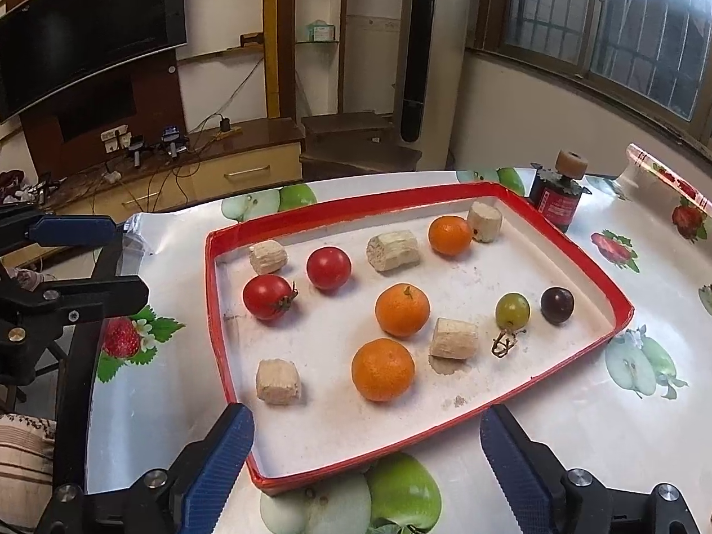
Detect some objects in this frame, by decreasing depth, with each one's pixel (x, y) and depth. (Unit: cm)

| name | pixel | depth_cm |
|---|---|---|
| wooden tv cabinet | [265, 152] | 154.7 |
| dark glass bottle | [557, 193] | 30.9 |
| banana piece | [485, 221] | 28.7 |
| banana piece | [387, 252] | 25.7 |
| red white shallow box | [577, 308] | 25.7 |
| banana piece | [268, 256] | 24.8 |
| red tomato | [328, 268] | 23.7 |
| dark purple grape | [557, 304] | 23.4 |
| green grape | [512, 312] | 22.4 |
| red tomato | [267, 297] | 21.5 |
| banana piece | [453, 339] | 20.6 |
| banana piece | [278, 382] | 17.9 |

